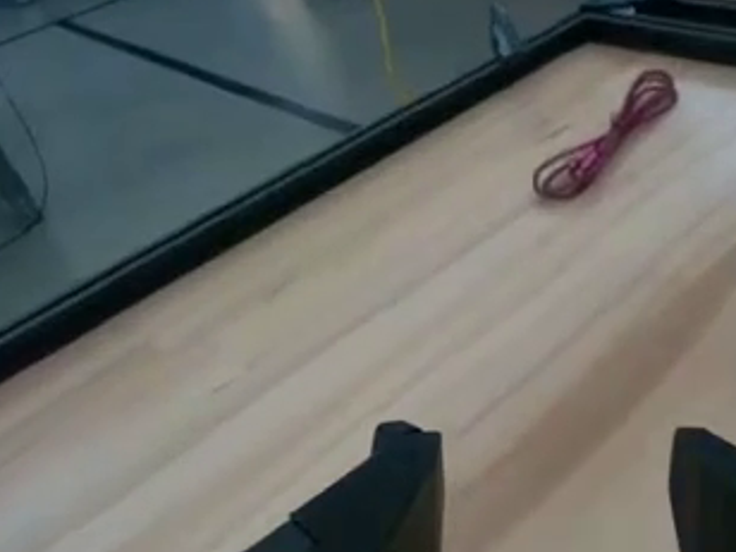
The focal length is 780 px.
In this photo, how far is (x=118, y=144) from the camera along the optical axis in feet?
10.077

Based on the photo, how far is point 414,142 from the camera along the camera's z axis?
1.785 ft

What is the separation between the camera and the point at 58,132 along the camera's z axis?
333.4cm

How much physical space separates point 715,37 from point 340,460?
409 mm

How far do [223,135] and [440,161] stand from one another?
8.226 ft

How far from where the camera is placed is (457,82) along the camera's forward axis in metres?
0.564

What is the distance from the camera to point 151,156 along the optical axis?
114.66 inches

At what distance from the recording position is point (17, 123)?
3.534 meters

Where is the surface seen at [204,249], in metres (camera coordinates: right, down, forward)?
(-0.094, -0.015, 0.480)

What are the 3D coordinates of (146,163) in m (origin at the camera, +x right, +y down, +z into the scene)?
(-0.743, -0.380, 2.866)

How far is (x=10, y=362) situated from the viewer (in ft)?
1.424

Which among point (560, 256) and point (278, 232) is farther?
point (278, 232)

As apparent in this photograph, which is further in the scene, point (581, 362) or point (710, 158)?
point (710, 158)

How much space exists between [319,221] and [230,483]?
0.202 meters

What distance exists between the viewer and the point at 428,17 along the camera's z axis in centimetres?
340.1

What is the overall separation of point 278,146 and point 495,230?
92.36 inches

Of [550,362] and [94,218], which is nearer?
[550,362]

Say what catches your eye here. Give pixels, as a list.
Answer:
- maroon cable (608, 144)
